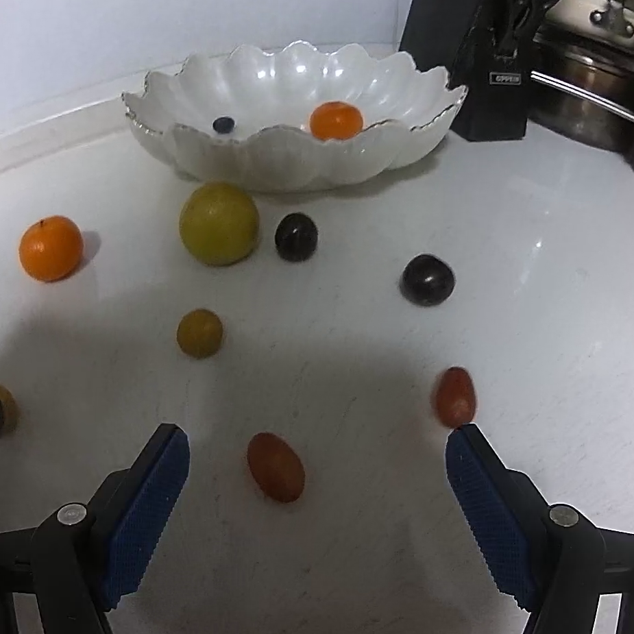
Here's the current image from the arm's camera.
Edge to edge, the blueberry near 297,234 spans 24 mm.
